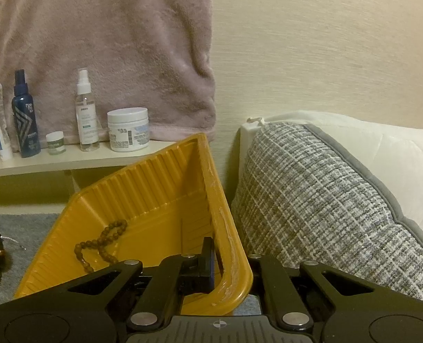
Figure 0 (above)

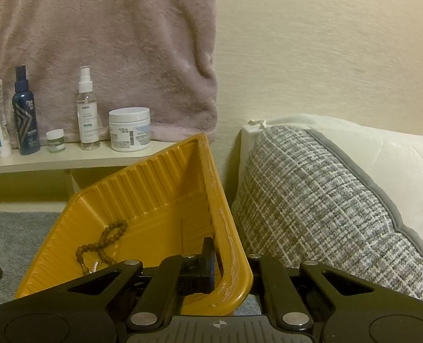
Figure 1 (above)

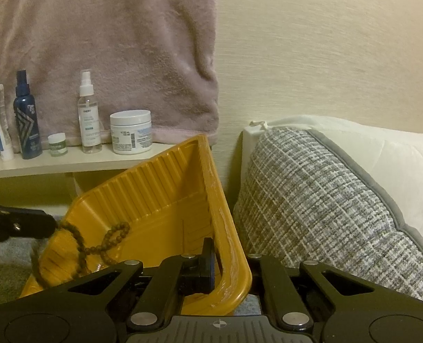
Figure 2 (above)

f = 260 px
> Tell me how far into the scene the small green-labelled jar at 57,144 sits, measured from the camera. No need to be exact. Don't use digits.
three hundred sixty-one millimetres
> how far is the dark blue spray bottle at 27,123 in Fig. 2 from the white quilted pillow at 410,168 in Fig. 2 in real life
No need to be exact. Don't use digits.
six hundred thirty-nine millimetres
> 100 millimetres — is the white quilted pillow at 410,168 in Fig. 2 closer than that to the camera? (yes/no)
no
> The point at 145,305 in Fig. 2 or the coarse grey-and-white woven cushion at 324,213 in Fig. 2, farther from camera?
the coarse grey-and-white woven cushion at 324,213 in Fig. 2
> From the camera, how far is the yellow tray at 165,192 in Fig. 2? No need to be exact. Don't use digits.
three hundred thirty-eight millimetres
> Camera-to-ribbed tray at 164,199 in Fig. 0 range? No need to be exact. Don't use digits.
three hundred forty-one millimetres
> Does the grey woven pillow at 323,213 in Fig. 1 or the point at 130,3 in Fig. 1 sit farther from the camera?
the point at 130,3 in Fig. 1
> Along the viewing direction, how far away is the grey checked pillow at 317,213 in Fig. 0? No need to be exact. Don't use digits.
two hundred eleven millimetres
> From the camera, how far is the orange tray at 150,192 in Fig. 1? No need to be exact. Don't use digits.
three hundred thirty-seven millimetres
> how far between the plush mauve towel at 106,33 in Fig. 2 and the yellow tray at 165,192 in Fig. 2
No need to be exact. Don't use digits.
two hundred sixty-seven millimetres
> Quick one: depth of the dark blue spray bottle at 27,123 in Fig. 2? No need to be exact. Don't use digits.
three hundred forty-one millimetres
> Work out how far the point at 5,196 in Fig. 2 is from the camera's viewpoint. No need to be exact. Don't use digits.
four hundred twenty-three millimetres
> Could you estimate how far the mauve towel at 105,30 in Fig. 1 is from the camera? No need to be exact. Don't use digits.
three hundred thirty-seven millimetres
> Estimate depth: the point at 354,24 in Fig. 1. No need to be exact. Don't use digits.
four hundred seventeen millimetres
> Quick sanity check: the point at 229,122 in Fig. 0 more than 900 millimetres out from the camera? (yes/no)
no
